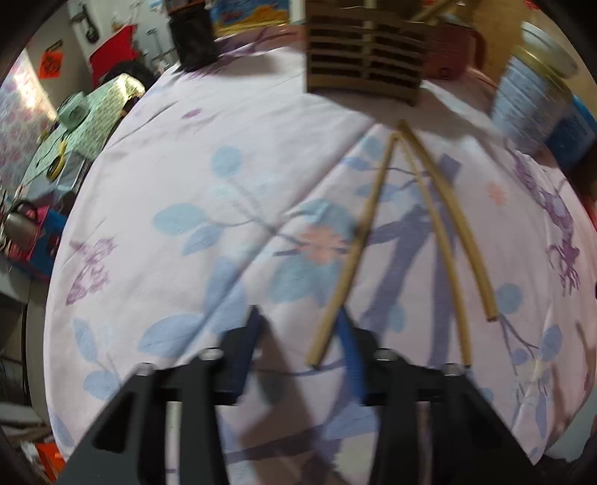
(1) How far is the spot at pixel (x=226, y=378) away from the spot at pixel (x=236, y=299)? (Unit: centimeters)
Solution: About 6.6 centimeters, straight-line.
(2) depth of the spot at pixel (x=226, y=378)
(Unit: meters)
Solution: About 0.068 meters.
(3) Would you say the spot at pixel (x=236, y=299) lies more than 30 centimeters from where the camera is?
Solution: no
